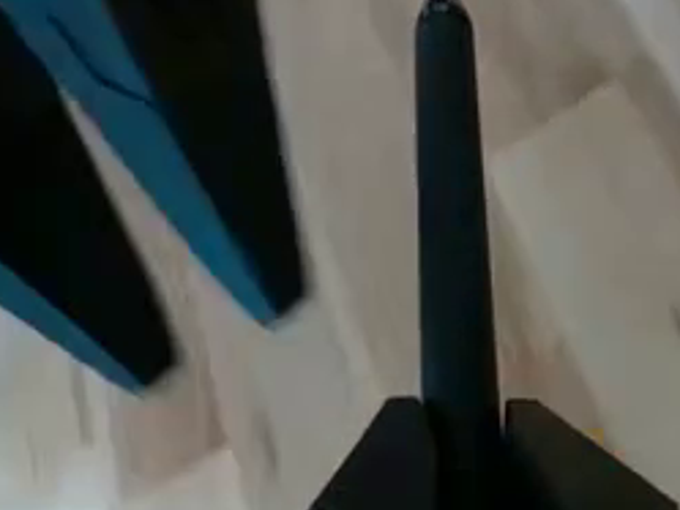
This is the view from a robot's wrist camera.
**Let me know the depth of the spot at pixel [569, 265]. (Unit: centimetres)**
Close to 18.7 cm.

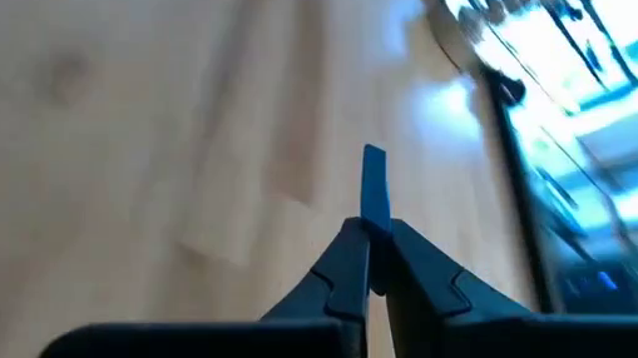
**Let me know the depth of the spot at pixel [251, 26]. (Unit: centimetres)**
Close to 28.3 cm.

